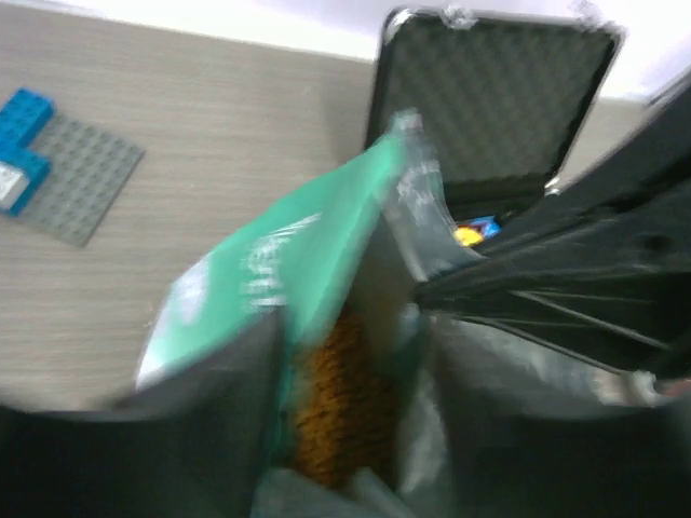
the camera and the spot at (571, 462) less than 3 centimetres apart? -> no
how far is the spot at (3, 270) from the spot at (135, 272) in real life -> about 11.4 centimetres
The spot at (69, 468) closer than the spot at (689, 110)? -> yes
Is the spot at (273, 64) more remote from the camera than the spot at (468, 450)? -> yes
